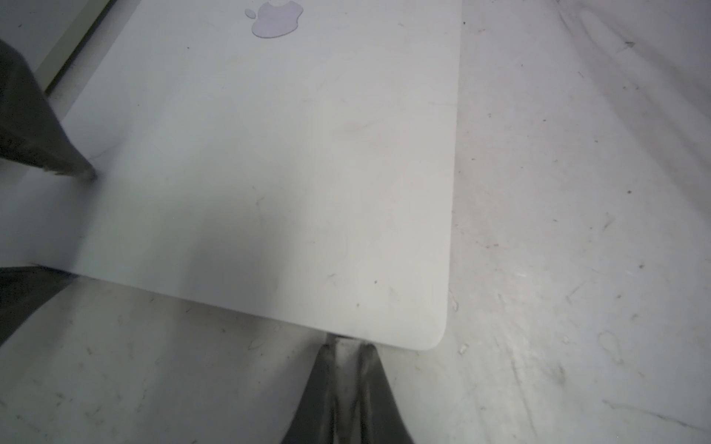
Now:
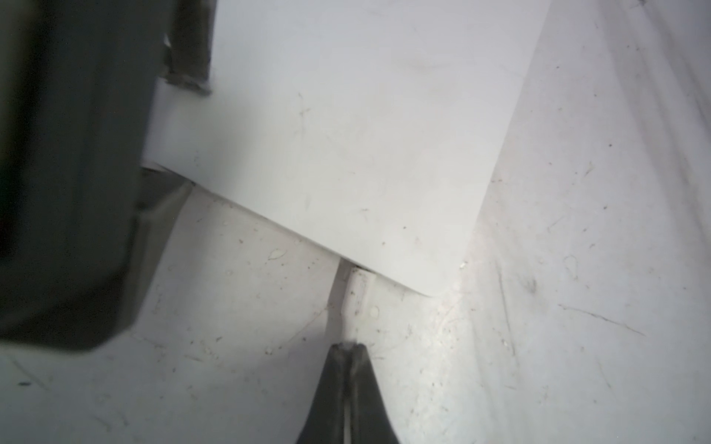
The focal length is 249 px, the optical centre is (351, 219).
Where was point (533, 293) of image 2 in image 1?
[563, 384]
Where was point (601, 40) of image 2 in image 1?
[590, 87]
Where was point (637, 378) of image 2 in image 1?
out of view
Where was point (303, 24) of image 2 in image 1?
[283, 125]
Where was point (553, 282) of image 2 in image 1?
[589, 368]
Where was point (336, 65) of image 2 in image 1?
[311, 155]
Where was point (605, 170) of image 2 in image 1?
[629, 221]
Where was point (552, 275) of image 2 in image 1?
[585, 359]
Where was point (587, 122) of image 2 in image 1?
[593, 170]
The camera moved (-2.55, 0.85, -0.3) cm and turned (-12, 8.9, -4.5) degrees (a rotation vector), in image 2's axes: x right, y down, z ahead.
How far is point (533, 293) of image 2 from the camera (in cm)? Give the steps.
Same point in image 1: (563, 384)
Lens distortion: small, but non-square pixels can throw off triangulation
Depth ≈ 11.1 cm
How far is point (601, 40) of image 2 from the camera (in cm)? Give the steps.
Same point in image 1: (590, 87)
Lens distortion: small, but non-square pixels can throw off triangulation
Depth ≈ 13.1 cm
